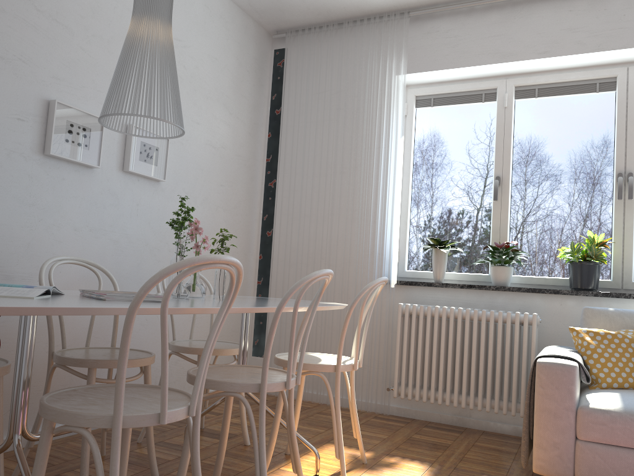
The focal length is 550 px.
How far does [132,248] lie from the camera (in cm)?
323

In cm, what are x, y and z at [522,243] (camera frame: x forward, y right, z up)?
(381, 142, 3)

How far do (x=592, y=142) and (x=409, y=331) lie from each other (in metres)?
1.76

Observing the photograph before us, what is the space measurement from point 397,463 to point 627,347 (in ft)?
4.18

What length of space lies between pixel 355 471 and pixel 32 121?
2267 mm

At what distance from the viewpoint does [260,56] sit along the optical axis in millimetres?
4428

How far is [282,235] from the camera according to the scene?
427cm

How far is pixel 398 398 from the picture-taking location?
3829 millimetres

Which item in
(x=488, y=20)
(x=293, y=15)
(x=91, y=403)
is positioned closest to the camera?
(x=91, y=403)

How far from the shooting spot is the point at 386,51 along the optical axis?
4027 millimetres

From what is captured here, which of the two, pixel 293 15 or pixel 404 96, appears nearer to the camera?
pixel 404 96

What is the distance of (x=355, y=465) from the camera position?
268 centimetres

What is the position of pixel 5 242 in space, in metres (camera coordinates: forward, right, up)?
(2.53, -1.43, 0.03)

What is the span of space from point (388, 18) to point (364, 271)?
186 cm

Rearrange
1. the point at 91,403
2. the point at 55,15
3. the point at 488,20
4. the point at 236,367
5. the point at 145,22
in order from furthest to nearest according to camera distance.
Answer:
the point at 488,20
the point at 55,15
the point at 236,367
the point at 145,22
the point at 91,403

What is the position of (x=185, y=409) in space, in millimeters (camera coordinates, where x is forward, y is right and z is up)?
(1451, -348, -429)

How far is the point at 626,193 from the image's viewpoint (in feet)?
11.6

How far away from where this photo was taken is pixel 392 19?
4009 millimetres

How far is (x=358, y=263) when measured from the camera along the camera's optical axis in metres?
3.96

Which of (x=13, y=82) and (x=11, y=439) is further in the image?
(x=13, y=82)

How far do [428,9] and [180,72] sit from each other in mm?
1807

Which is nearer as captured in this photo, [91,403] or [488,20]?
[91,403]

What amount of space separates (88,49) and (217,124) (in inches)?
45.4
